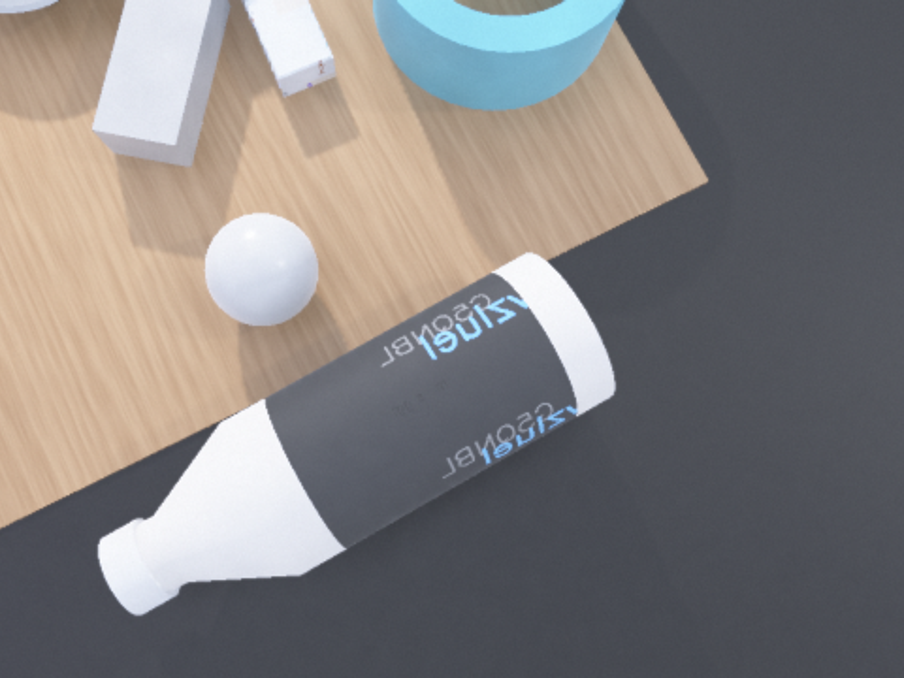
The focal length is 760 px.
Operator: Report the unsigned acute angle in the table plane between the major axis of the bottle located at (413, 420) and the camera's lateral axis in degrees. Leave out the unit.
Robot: 30
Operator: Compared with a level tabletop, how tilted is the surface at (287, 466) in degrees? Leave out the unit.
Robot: 7
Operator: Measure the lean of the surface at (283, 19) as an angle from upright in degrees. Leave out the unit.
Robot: 90
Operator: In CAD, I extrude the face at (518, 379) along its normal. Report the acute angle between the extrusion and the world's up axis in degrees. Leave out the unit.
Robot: 17
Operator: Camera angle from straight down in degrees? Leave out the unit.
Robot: 9
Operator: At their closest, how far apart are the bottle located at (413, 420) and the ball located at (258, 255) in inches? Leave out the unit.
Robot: 1
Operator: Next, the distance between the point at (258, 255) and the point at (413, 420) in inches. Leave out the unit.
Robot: 3
